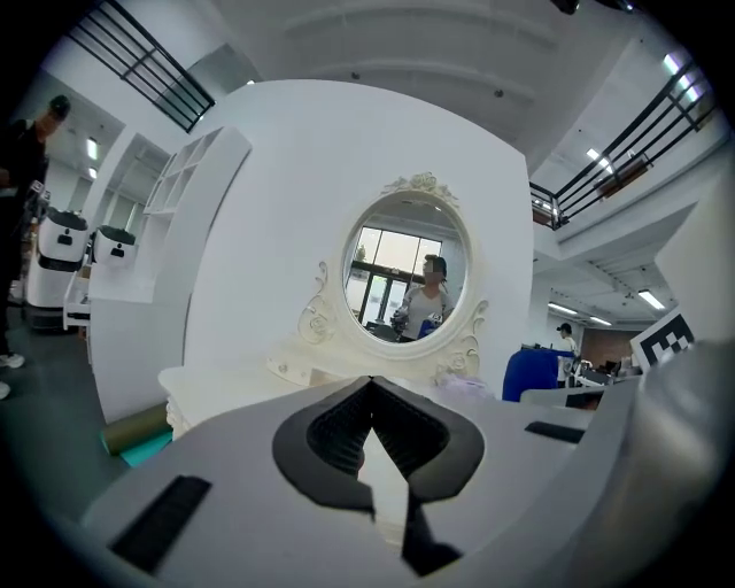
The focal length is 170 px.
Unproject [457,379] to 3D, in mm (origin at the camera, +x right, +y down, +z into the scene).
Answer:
(261, 261, 449)

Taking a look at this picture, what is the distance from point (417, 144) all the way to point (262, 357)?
3.767ft

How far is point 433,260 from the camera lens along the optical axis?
0.629 metres

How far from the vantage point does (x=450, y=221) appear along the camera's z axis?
0.615 m

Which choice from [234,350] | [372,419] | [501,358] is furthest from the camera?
[234,350]

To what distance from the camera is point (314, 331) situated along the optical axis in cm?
59.8

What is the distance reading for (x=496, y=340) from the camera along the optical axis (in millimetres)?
515

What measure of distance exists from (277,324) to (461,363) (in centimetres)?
68.6

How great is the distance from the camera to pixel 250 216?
0.756 meters

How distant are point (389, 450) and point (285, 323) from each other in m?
0.644

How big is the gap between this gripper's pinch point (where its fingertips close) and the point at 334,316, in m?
0.506

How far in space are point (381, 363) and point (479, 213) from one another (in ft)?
2.181

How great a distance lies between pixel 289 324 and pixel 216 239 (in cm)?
73.3

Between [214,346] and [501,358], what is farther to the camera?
[214,346]

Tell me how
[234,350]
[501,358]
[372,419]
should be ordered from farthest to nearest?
[234,350]
[501,358]
[372,419]

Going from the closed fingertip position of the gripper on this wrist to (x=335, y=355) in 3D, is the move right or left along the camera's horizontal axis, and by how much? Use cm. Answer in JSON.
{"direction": "left", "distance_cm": 12.6}

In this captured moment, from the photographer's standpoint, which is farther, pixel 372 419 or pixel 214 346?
pixel 214 346

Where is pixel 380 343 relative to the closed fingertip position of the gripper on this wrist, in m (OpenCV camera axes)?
(0.031, 0.125, 0.464)

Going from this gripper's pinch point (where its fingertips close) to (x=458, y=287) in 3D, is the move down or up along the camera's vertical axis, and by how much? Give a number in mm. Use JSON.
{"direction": "up", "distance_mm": 67}

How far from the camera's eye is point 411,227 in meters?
0.652

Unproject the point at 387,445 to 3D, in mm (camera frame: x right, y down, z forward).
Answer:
(11, 94, 86)

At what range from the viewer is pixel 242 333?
67.0 centimetres

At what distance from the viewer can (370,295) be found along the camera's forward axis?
0.642 metres

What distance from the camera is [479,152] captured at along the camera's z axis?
0.601 metres

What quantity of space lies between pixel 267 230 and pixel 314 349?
0.582 m

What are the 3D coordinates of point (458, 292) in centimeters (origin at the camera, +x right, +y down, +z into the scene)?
(31.3, 0.2, 56.7)
